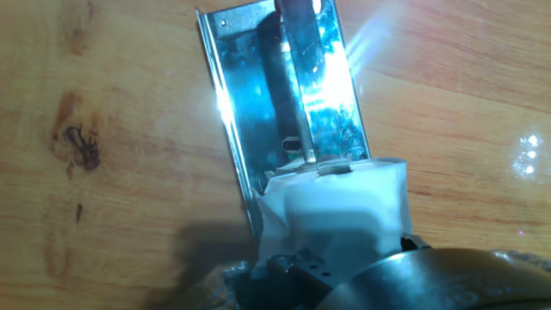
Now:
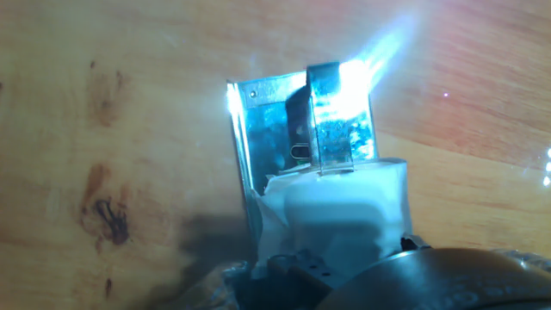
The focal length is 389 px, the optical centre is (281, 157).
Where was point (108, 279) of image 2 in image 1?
[79, 204]
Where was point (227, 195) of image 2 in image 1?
[198, 123]
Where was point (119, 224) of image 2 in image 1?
[90, 151]
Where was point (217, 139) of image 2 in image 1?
[188, 69]
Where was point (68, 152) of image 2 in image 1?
[39, 79]
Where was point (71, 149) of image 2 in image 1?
[42, 76]
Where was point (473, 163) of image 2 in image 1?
[440, 95]
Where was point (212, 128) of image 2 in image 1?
[182, 58]
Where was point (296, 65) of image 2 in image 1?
out of view
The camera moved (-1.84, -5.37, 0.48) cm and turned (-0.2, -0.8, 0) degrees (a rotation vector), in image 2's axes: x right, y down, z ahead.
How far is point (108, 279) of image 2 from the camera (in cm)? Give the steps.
In image 1: (79, 204)
Lens distortion: small
With the camera's turn undone = (79, 204) rotated by (0.2, 0.8, 0) degrees = (86, 202)
Parallax in y = 202 - 279 = -77 px
Pixels from centre = 202 - 157 = 45 px
Depth = (focal length * move down - pixels from centre * move ahead) / parallax = (389 * (-5.37) - 45 * 0.48) / (-77) = (-2088.93 - 21.6) / (-77) = -2110.53 / (-77) = 27.4 cm
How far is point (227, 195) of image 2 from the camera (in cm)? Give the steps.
In image 1: (198, 123)
Lens distortion: small
With the camera's turn undone = (198, 123) rotated by (0.2, 0.8, 0) degrees = (204, 122)
Parallax in y = 122 - 195 = -73 px
Pixels from centre = 122 - 157 = -35 px
Depth = (focal length * move down - pixels from centre * move ahead) / parallax = (389 * (-5.37) - (-35) * 0.48) / (-73) = (-2088.93 - (-16.8)) / (-73) = -2072.13 / (-73) = 28.4 cm
